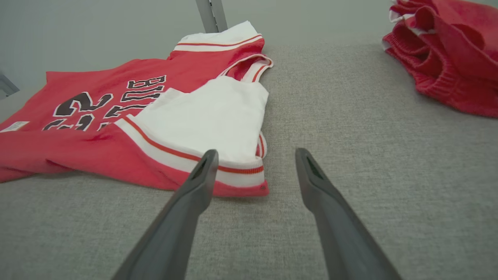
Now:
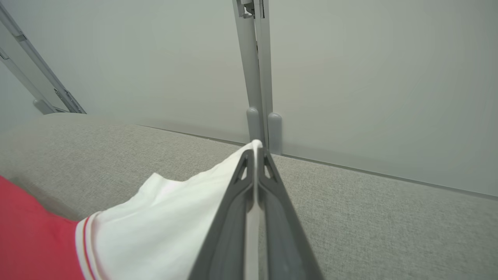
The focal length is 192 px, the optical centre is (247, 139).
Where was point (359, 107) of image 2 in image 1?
[310, 17]
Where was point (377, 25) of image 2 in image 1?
out of view
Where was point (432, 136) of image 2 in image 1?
[365, 27]
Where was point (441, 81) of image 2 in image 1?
out of view
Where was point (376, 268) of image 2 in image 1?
[329, 42]
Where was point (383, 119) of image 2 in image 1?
[329, 22]
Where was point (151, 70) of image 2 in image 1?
[132, 31]
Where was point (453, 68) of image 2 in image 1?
out of view
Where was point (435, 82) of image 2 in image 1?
out of view
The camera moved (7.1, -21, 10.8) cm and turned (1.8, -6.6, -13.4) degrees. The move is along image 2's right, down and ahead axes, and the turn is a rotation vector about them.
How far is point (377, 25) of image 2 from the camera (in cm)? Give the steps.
Match in image 1: out of view, so can't triangulate
Depth ≈ 31.4 cm
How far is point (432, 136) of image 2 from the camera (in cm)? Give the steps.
Match in image 1: (365, 27)
Lens distortion: too large to triangulate
Depth ≈ 40.4 cm
